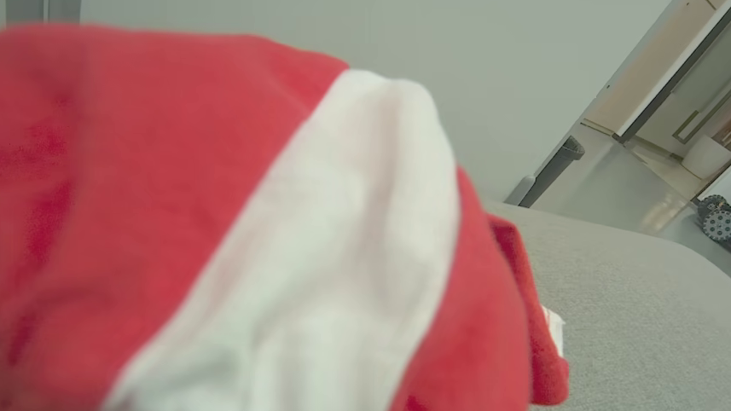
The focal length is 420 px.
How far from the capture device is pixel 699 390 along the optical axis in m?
0.341

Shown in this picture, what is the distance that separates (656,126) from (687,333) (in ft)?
13.782

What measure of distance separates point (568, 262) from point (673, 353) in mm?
126

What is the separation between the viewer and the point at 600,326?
0.347 meters

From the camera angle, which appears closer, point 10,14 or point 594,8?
point 10,14

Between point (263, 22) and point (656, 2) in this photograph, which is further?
point (656, 2)

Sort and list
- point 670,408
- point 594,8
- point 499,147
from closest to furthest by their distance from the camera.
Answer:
point 670,408, point 594,8, point 499,147

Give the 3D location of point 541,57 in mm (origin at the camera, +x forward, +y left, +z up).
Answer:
(835, -349, 293)

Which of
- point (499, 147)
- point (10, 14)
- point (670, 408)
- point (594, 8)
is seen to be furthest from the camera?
point (499, 147)

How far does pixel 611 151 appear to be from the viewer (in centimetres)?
340.8

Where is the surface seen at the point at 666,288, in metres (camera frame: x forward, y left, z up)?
(0.496, -0.376, -0.103)

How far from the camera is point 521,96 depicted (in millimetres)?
884

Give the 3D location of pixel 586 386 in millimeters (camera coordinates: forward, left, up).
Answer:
(275, -154, -126)

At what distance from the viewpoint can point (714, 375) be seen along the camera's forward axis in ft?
1.223

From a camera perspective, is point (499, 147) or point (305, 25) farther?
point (499, 147)

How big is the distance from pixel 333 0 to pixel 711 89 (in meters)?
4.459

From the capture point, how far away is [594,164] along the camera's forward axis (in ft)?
9.425

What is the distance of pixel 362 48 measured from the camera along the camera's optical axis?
0.690 m

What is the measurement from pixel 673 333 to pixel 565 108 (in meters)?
0.676

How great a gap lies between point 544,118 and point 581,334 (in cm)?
74.2

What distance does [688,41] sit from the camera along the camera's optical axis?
328.9 cm

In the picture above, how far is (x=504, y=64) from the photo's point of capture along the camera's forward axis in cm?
81.3
